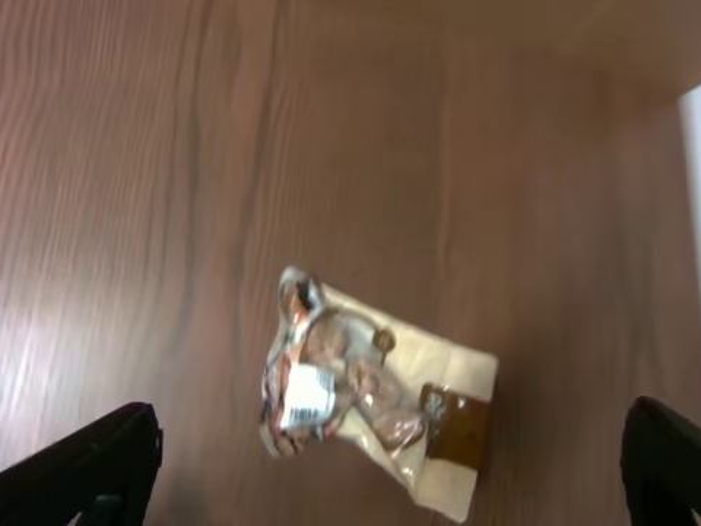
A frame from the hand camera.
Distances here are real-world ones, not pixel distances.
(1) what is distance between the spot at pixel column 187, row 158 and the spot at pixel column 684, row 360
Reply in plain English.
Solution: Taking depth into account, the spot at pixel column 187, row 158 and the spot at pixel column 684, row 360 are 22.8 inches apart.
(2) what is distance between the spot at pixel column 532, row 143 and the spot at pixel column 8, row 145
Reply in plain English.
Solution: Taking depth into account, the spot at pixel column 532, row 143 and the spot at pixel column 8, row 145 are 20.3 inches apart.
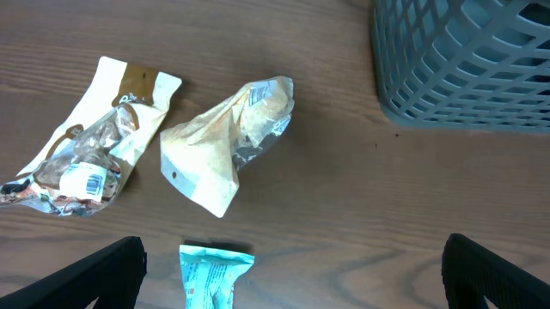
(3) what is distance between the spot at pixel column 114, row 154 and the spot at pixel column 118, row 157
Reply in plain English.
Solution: Taking depth into account, the spot at pixel column 114, row 154 and the spot at pixel column 118, row 157 are 0.2 inches apart.
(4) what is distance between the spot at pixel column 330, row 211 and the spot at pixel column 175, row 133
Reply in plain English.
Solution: Taking depth into account, the spot at pixel column 330, row 211 and the spot at pixel column 175, row 133 are 8.7 inches apart.
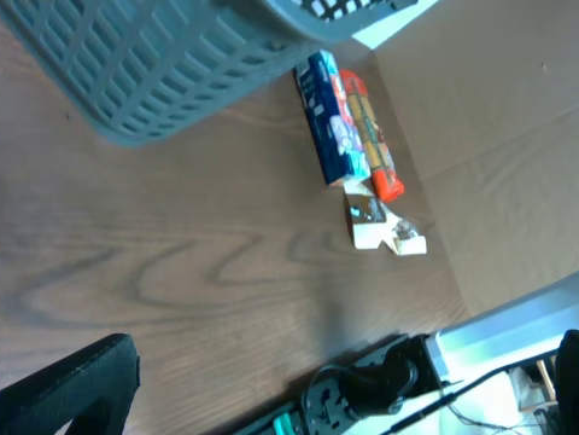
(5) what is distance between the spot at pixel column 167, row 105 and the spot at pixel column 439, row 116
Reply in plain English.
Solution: Taking depth into account, the spot at pixel column 167, row 105 and the spot at pixel column 439, row 116 are 31.9 inches apart.
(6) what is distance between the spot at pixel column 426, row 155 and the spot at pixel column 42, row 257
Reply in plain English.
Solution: Taking depth into account, the spot at pixel column 426, row 155 and the spot at pixel column 42, row 257 are 35.1 inches apart.
